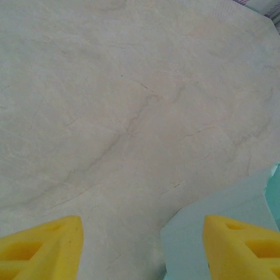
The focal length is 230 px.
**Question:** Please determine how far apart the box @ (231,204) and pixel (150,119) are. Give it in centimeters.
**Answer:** 12.6 centimeters

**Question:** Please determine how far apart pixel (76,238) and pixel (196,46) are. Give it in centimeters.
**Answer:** 35.3 centimeters

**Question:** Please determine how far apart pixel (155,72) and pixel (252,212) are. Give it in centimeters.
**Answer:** 19.9 centimeters

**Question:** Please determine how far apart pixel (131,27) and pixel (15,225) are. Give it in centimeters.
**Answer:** 25.4 centimeters

